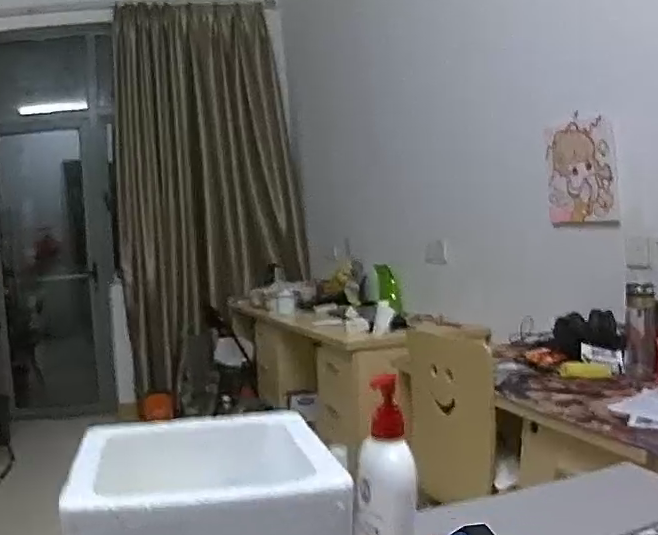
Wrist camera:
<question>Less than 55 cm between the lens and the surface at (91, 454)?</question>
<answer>Yes.</answer>
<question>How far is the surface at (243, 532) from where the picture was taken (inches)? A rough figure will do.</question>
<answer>13 in.</answer>
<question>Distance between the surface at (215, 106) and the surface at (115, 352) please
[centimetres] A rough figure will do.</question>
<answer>176 cm.</answer>
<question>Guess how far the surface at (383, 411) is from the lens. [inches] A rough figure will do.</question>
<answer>19 in.</answer>
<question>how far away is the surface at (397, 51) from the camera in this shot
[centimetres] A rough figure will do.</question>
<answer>270 cm.</answer>
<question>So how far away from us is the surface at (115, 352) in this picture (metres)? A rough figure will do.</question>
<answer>3.83 m.</answer>
